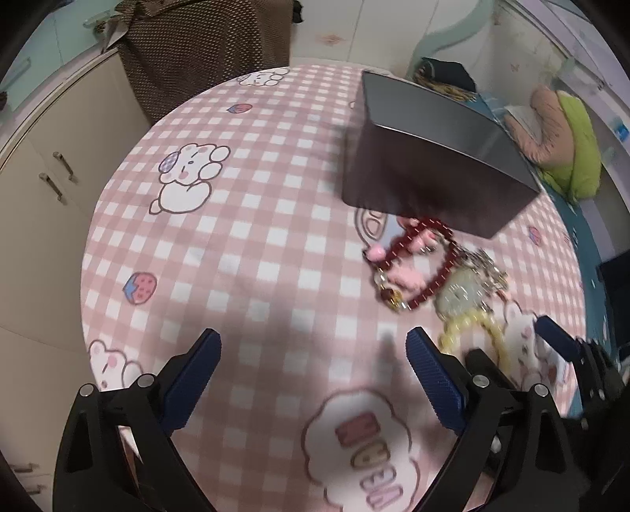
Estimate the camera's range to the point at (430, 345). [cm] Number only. 9.3
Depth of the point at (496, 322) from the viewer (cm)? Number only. 14.2
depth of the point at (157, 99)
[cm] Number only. 59.2
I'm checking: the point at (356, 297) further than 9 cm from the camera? yes
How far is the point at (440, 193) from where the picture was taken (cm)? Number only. 14.2
